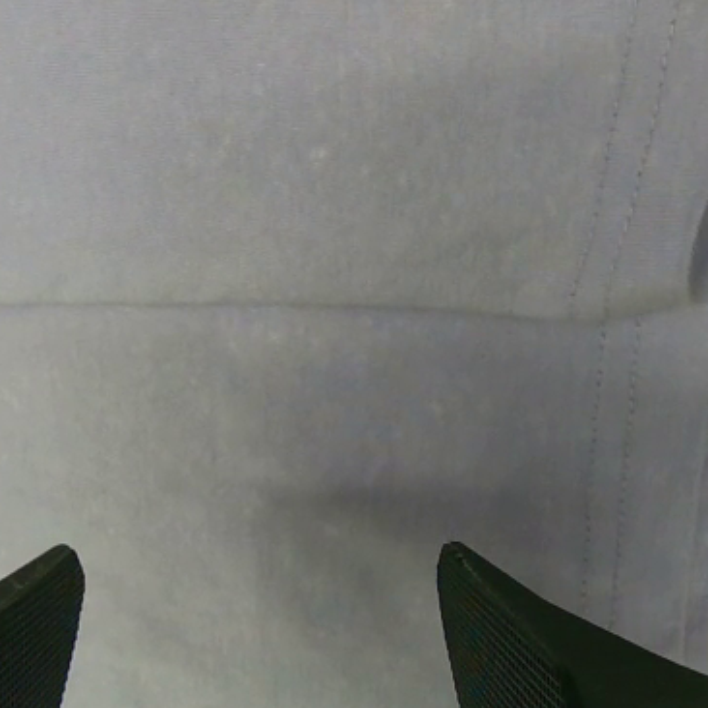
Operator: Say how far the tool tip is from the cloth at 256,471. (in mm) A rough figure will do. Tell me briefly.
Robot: About 37mm.
